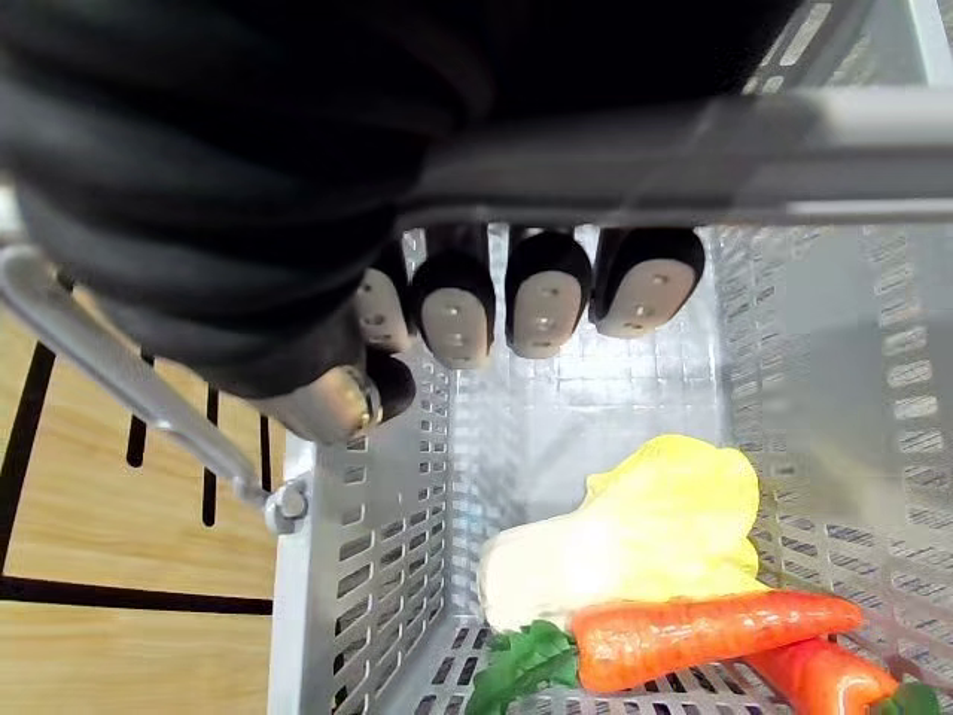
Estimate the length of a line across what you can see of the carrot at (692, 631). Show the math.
Actual size ≈ 12.6 cm
Opposite edges: (579, 654), (845, 601)
Apparent size = √((845 - 579)² + (654 - 601)²) = 271 px
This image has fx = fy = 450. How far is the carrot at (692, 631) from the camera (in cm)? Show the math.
Distance from the camera = focal length × actual size / apparent size = 450 × 12.6 / 271 = 20.9 cm
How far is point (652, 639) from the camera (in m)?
0.228
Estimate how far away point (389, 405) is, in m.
0.111
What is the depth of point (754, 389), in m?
0.274
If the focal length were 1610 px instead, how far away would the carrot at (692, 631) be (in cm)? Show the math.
Distance from the camera = focal length × actual size / apparent size = 1610 × 12.6 / 271 = 74.9 cm
